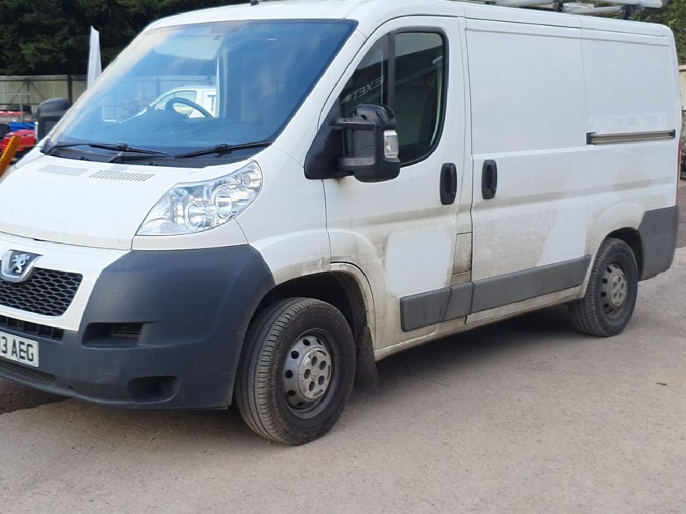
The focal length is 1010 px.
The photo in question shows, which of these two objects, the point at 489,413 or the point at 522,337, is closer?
the point at 489,413

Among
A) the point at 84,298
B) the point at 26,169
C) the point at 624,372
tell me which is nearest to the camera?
the point at 84,298

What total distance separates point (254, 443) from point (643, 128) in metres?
3.84

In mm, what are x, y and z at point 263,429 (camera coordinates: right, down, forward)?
(-373, 806, 4763)

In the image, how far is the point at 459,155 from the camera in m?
5.60

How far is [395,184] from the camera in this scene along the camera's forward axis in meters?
5.21

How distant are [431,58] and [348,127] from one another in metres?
0.94

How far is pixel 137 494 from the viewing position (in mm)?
4376

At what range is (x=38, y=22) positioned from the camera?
3337 cm

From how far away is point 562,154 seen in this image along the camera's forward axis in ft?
20.8

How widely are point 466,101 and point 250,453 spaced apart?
227 centimetres

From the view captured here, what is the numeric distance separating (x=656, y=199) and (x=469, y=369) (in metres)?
2.15

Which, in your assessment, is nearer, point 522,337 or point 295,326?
point 295,326

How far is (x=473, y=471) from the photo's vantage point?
4710mm

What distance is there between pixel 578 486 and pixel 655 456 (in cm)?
61

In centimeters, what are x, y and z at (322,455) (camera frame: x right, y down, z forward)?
(-10, 94, 485)

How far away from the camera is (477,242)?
5.78 metres

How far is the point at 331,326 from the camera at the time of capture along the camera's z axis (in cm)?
495

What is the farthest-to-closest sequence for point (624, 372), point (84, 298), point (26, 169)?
point (624, 372) > point (26, 169) > point (84, 298)

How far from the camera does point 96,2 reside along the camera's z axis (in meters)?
31.7

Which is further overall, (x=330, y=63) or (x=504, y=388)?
(x=504, y=388)

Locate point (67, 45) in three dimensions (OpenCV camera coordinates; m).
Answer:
(-9.18, -7.07, 33.67)

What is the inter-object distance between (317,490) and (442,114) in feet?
7.18
